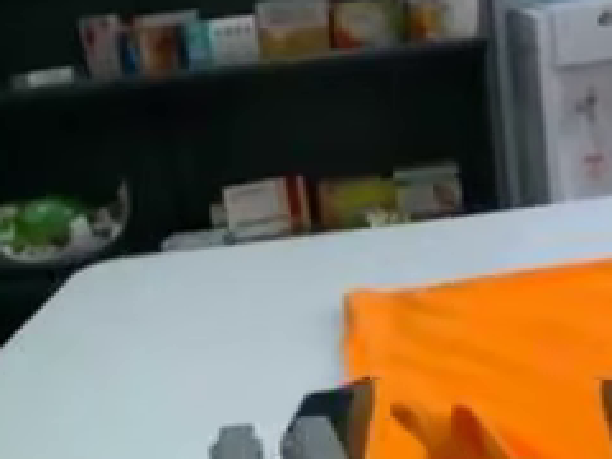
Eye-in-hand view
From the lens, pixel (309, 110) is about 1.9 m away.
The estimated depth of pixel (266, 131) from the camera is 1.9 m.
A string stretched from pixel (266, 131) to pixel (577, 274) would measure 1.5 m.
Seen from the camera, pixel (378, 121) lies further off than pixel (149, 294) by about 1.3 m.
